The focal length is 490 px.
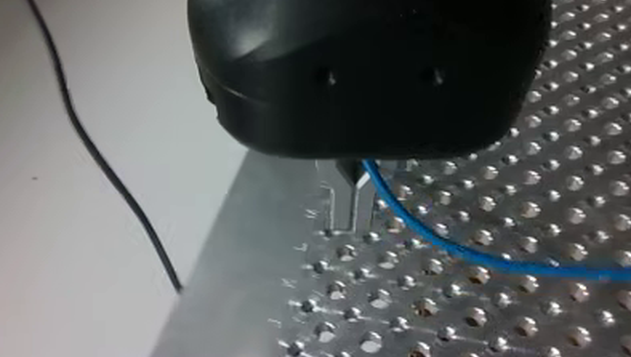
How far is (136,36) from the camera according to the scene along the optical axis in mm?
381

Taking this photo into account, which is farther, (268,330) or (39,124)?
(39,124)

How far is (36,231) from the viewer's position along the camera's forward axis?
10.79 inches

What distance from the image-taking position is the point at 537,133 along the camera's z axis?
26.2 cm

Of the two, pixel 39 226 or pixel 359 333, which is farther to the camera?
pixel 39 226

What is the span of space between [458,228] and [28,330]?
0.214 m

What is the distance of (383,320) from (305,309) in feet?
0.115

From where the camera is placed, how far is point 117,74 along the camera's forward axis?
1.156 ft

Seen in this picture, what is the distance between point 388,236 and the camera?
23.4 cm

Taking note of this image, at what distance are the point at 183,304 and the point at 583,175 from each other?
20.4cm

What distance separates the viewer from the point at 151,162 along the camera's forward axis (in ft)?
0.957

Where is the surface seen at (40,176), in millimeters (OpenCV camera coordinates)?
(-169, -1, 301)

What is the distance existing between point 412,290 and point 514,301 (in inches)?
1.68

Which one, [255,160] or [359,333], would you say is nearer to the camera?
[359,333]

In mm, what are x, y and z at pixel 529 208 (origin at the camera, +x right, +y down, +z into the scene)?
(102, 15, 233)

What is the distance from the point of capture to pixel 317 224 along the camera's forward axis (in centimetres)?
24.3

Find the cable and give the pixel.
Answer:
(486,261)

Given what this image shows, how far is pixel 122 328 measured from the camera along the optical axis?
0.229 m
